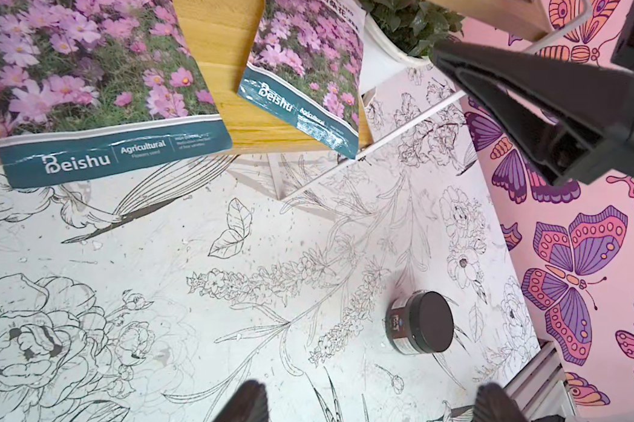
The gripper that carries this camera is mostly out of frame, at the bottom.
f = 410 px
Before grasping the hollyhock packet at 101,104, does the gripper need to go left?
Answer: Yes
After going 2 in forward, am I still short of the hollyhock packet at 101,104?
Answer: Yes
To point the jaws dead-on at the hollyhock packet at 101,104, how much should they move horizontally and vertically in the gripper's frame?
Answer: Left 5.7 in, up 0.9 in
